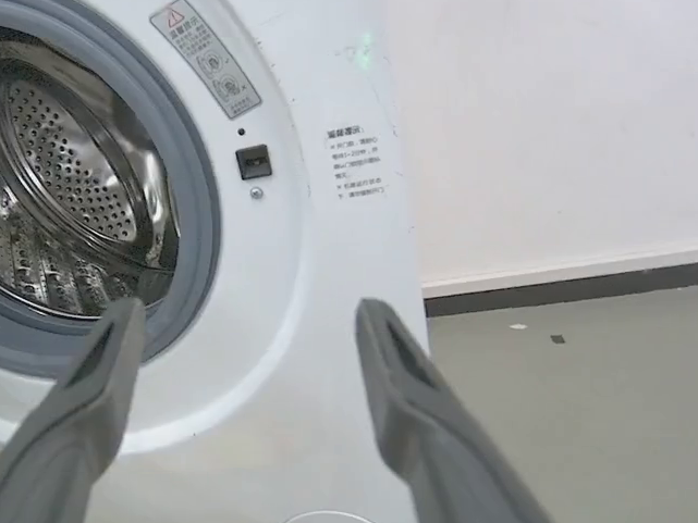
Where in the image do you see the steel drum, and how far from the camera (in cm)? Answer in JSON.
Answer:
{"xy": [35, 190], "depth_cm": 71.9}

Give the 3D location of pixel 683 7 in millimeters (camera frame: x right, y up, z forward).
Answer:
(419, 323, 767)

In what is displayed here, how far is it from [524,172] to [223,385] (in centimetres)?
60.0

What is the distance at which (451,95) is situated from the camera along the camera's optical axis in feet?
2.654

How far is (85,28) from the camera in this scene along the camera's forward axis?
0.320m

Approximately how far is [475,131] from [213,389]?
1.868 feet

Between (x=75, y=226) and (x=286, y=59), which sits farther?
(x=75, y=226)

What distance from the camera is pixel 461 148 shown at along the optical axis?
0.845 m

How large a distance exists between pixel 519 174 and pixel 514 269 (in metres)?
0.162

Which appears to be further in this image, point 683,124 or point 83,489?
point 683,124

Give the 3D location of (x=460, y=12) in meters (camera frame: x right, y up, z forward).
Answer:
(0.143, 0.330, 0.760)

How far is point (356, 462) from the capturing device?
1.529 ft

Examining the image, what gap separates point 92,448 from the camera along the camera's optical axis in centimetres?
7.5

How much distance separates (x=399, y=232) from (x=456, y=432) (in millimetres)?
286

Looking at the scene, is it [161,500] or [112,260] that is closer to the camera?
[161,500]

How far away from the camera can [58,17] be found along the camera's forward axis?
31.8 cm

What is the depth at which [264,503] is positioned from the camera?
49.4 cm

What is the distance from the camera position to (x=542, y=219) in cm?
89.8
